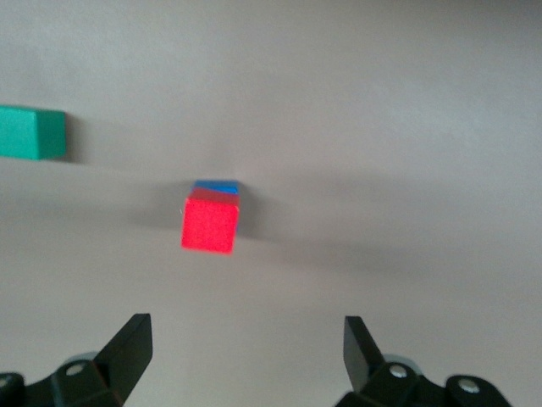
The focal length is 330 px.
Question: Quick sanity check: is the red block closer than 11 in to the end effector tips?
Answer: Yes.

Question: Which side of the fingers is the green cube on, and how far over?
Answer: Left by 8.9 in.

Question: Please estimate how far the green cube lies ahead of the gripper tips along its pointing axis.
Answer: 6.8 in.

